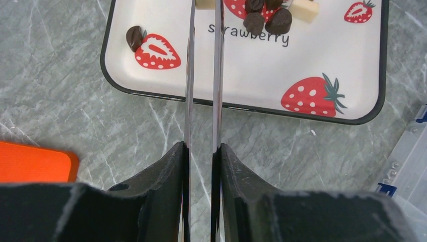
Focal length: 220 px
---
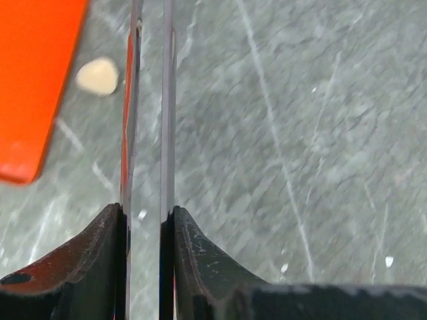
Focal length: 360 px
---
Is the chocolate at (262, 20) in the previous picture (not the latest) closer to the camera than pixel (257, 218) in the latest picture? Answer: yep
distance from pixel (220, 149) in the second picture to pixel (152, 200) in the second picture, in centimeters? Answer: 7.9
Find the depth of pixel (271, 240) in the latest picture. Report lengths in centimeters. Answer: 34.2
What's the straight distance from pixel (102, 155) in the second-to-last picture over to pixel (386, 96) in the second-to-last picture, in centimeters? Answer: 37.6
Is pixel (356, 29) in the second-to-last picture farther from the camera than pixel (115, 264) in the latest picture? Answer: yep
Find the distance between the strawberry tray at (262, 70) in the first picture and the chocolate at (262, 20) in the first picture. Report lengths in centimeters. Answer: 6.3
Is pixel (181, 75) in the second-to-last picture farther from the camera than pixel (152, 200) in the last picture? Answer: nope
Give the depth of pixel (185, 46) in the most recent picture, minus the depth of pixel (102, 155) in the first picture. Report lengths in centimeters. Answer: 7.1
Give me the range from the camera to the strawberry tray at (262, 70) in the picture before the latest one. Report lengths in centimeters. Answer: 28.1
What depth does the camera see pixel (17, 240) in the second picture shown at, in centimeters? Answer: 28.7
